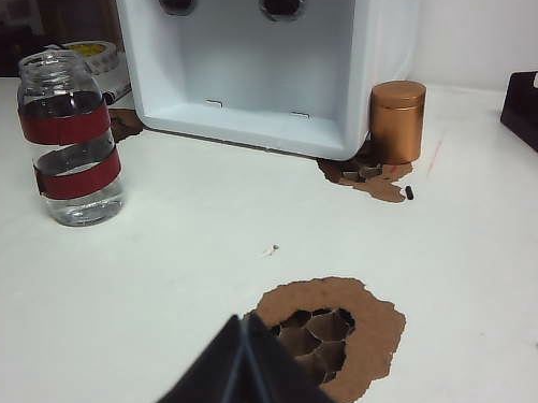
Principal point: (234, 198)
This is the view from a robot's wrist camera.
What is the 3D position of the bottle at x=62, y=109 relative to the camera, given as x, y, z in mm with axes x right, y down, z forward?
-122, -64, 346
